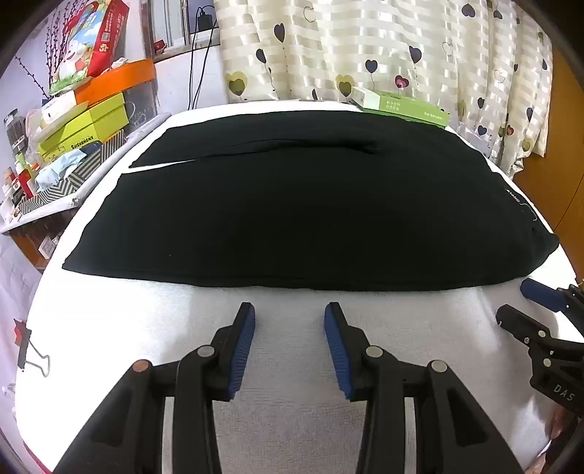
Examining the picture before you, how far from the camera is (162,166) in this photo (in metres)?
0.25

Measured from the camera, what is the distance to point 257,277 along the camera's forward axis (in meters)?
0.14

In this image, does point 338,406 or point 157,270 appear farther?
point 157,270

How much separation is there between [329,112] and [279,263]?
0.35 metres

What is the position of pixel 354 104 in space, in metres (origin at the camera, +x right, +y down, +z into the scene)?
(0.170, -0.380, 0.473)

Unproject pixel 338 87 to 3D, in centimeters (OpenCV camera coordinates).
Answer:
(15.0, -49.8, 53.8)

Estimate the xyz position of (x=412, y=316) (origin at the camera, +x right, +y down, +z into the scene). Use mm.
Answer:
(79, 41, 123)

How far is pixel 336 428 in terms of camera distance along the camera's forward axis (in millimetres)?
84

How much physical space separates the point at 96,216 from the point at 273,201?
21.4cm

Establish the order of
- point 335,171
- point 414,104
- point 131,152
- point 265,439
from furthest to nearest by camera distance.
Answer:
1. point 414,104
2. point 131,152
3. point 335,171
4. point 265,439

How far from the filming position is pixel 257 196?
19.1 centimetres

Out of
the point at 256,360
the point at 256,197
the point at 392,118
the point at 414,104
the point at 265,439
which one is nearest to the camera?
the point at 265,439

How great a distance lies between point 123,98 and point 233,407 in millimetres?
687

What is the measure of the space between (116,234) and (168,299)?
0.10m

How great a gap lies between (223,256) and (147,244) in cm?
7.2

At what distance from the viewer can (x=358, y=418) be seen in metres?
0.09

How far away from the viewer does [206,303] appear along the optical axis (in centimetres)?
13.1

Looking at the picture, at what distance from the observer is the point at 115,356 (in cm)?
10.2

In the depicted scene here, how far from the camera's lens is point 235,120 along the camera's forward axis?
0.34 metres

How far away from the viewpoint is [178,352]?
0.359 feet

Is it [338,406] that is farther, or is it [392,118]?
[392,118]

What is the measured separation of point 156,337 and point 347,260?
13.4 cm
